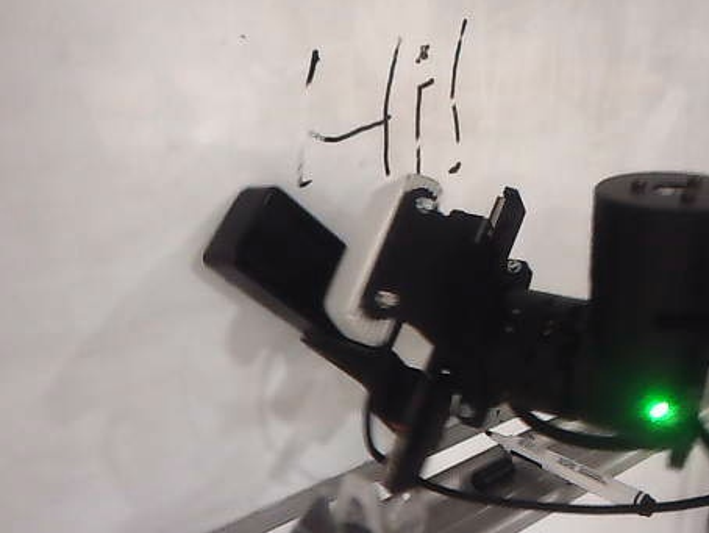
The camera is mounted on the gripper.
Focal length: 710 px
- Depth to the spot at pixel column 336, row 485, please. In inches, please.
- I'd say 19.3 in.
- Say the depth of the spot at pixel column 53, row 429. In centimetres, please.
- I'd say 37.4 cm.
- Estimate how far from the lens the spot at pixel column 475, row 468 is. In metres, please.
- About 0.533 m from the camera.
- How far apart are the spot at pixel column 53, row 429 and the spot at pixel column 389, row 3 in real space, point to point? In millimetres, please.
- Straight line: 281 mm.
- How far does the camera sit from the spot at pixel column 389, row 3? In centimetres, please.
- Somewhere near 37.8 cm.
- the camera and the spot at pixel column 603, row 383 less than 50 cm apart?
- yes
